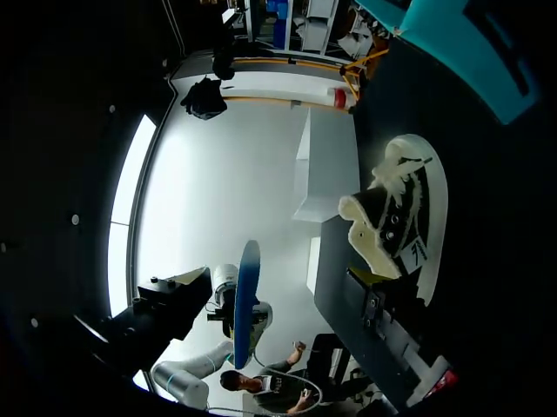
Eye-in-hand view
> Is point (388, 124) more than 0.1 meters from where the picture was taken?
Yes.
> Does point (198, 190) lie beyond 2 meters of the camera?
No.
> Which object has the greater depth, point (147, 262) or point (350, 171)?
Point (147, 262).
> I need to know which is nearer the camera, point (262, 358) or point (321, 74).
Point (262, 358).
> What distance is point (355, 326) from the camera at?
0.3 meters.
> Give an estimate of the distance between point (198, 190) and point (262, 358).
1.9 meters.
